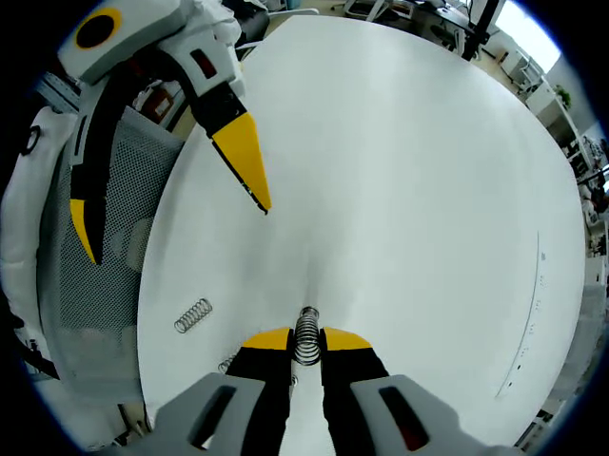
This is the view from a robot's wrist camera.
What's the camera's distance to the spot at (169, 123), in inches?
39.8
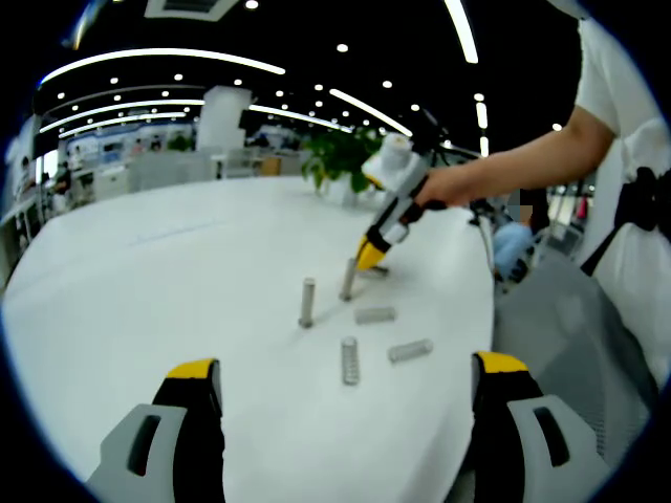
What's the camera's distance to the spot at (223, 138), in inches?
162.9
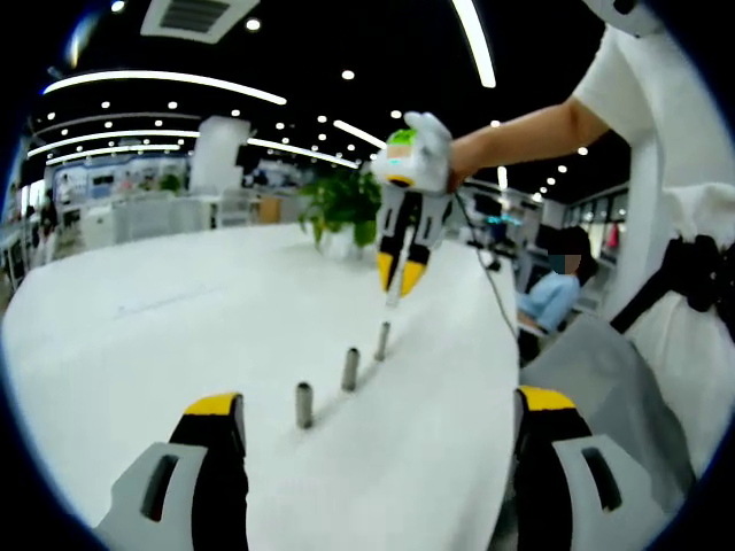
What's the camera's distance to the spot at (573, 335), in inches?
10.9
